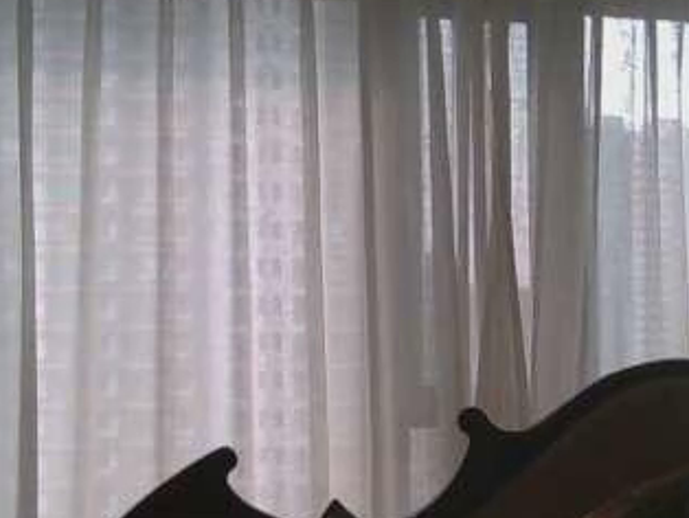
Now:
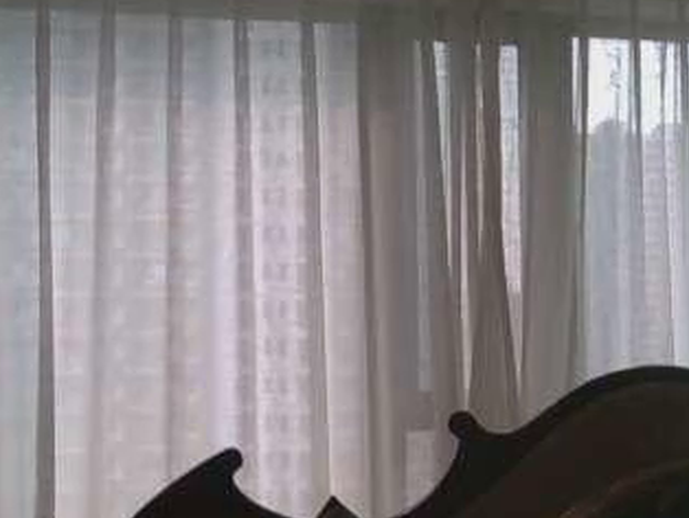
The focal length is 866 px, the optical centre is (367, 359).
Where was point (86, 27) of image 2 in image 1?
[71, 1]
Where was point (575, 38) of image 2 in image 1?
[588, 15]
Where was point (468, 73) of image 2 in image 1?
[476, 51]
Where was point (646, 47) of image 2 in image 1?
[662, 25]
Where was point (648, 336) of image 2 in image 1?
[663, 331]
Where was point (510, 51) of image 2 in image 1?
[519, 28]
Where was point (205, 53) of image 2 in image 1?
[198, 30]
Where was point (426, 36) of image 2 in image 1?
[432, 12]
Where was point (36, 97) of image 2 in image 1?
[18, 77]
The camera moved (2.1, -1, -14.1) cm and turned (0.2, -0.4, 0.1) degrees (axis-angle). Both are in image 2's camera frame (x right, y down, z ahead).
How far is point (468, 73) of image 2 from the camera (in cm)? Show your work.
Same point in image 1: (476, 51)
Lens distortion: small
With the camera's turn undone = (476, 51) rotated by (-0.2, 0.4, -0.1) degrees = (481, 54)
Shift in y = 54 - 73 = -19 px
Pixels from centre = 54 - 359 = -305 px
Depth = (focal length * move down - pixels from centre * move ahead) / shift = (866 * (-1) - (-305) * (-14.1)) / (-19) = (-866 - 4300.5) / (-19) = -5166.5 / (-19) = 271.9 cm
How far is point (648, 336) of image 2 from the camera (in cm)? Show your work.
Same point in image 1: (663, 331)
Lens distortion: small
With the camera's turn undone = (663, 331) rotated by (-0.2, 0.4, -0.1) degrees = (670, 333)
Shift in x = 670 - 648 = 22 px
Pixels from centre = 670 - 367 = 303 px
Depth = (focal length * move right - pixels from centre * move ahead) / shift = (866 * 2.1 - 303 * (-14.1)) / 22 = (1818.6 - (-4272.3)) / 22 = 6090.9 / 22 = 276.9 cm
